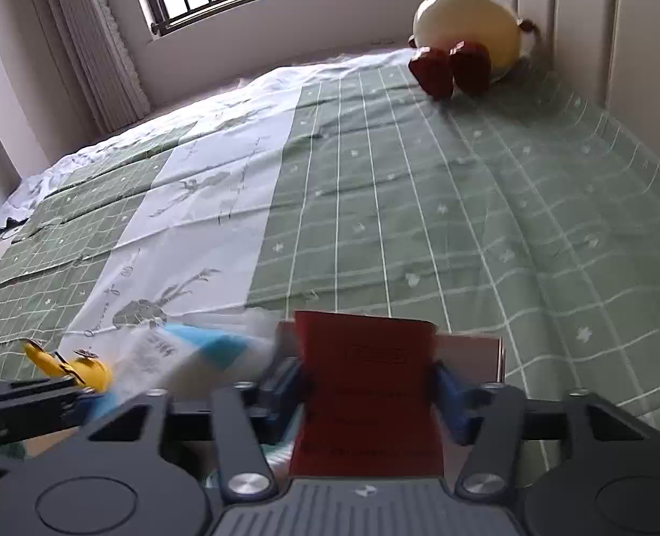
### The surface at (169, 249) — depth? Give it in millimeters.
Maybe 547 millimeters.

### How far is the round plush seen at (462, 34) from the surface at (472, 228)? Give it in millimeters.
Looks like 446 millimeters.

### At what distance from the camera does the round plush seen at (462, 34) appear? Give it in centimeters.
The round plush seen at (462, 34) sits about 61 centimeters away.

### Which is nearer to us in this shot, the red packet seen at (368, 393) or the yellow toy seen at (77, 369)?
The red packet is closer to the camera.

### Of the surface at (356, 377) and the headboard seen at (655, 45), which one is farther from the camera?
The headboard seen at (655, 45) sits farther back.

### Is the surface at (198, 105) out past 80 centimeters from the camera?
Yes

